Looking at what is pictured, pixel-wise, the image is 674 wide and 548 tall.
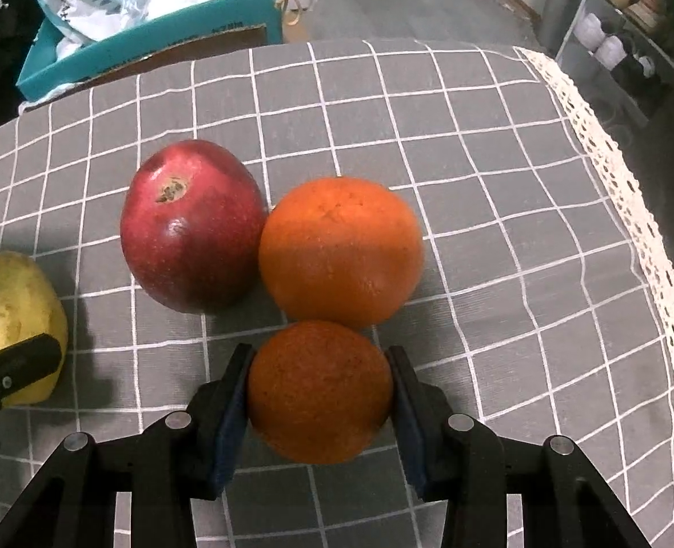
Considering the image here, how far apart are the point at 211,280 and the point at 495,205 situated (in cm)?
15.4

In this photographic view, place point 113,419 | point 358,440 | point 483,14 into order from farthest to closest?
point 483,14, point 113,419, point 358,440

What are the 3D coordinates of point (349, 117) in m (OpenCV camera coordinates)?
(0.008, -0.095, 0.201)

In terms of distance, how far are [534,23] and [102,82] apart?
58.60 inches

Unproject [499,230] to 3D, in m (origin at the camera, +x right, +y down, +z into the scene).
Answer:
(0.089, -0.023, 0.178)

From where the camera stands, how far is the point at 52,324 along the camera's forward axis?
129mm

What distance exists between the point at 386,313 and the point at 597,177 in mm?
176

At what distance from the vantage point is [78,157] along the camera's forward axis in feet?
0.610

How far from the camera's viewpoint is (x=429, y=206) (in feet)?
0.614

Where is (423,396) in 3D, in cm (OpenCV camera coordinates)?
(2.3, 3.2, 8.5)

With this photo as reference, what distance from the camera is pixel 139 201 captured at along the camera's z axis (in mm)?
124

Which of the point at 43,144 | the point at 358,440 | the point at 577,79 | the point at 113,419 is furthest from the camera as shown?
the point at 577,79

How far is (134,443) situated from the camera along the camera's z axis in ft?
0.219

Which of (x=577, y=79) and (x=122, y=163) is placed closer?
(x=122, y=163)

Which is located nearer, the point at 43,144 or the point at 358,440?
the point at 358,440

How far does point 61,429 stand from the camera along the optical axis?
134mm

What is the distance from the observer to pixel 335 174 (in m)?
0.194

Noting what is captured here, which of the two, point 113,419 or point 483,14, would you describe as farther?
point 483,14

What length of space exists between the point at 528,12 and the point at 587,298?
60.11 inches

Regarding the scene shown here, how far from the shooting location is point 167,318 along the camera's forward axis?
0.537ft

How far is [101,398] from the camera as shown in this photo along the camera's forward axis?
0.144 m

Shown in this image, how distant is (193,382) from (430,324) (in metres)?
0.117

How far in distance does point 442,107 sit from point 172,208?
0.174 meters
